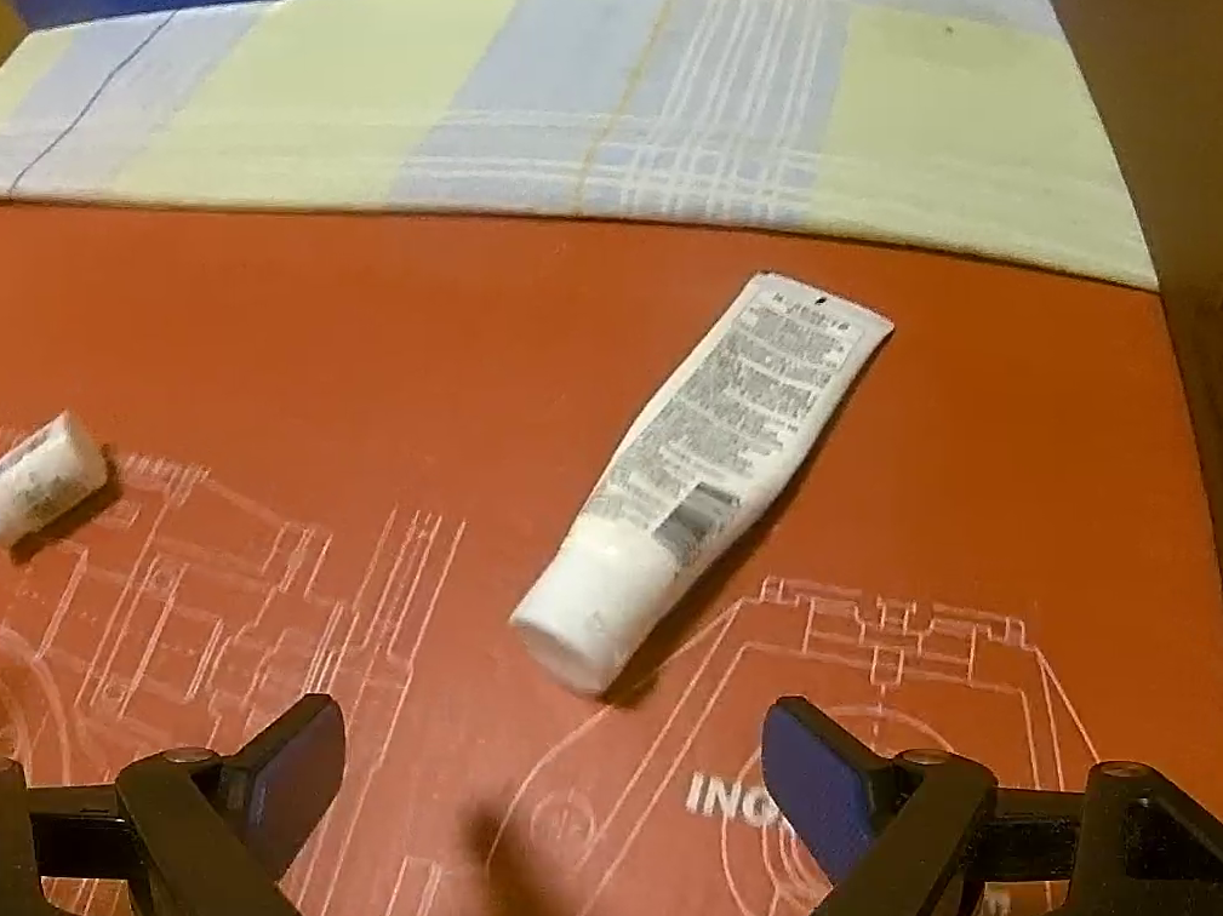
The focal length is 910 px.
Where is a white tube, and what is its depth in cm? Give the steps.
Pixel: (727, 430)
Edge pixels: (633, 424), (752, 524)
Apparent size = √((752 − 633)² + (524 − 424)²) = 155 px
Physical size ≈ 4.0 cm
Distance = focal length × physical size ÷ apparent size = 910 × 4.0 ÷ 155 = 23.5 cm
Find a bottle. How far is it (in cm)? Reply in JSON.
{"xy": [47, 474], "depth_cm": 25.6}
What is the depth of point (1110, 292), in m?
0.24
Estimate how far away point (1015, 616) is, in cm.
20.3
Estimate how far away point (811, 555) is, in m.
0.22
